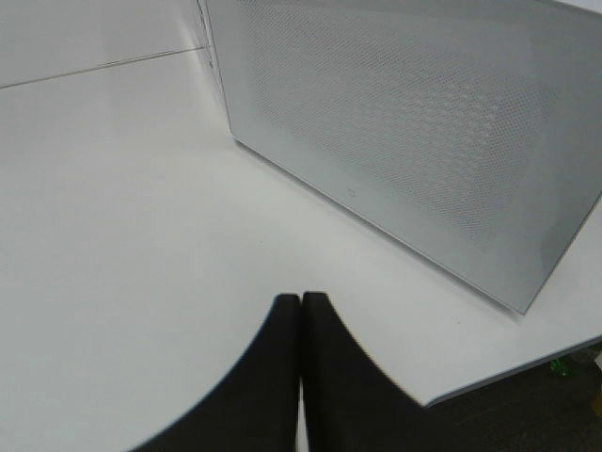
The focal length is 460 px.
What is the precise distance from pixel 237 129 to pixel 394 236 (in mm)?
218

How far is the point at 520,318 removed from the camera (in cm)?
38.6

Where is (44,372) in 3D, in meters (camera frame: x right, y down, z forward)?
(-0.203, 0.133, 0.374)

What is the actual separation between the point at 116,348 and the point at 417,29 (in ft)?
1.09

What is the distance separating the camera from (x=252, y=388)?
0.245ft

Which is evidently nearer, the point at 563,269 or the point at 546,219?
the point at 546,219

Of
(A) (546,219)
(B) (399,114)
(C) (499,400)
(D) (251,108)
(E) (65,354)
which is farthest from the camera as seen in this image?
(C) (499,400)

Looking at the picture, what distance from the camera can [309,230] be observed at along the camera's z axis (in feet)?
1.50

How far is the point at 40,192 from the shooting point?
0.51 meters

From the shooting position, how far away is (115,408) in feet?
1.16

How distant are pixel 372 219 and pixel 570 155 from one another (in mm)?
204

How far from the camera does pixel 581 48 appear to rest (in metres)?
0.22

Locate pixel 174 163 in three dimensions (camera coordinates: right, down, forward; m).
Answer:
(-0.143, -0.048, 0.534)

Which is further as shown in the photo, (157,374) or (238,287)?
(238,287)

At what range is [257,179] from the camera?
0.51 metres

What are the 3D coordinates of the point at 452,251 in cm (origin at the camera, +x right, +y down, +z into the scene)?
(12.6, 3.8, 38.2)

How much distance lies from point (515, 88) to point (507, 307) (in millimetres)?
208

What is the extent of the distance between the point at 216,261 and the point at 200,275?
0.79 inches

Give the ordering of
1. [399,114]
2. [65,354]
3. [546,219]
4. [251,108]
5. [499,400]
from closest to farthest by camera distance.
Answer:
1. [546,219]
2. [399,114]
3. [65,354]
4. [251,108]
5. [499,400]

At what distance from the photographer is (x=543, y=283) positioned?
329mm

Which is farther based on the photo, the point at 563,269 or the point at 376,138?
the point at 563,269

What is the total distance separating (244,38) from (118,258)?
237mm

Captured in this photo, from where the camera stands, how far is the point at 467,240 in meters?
0.36
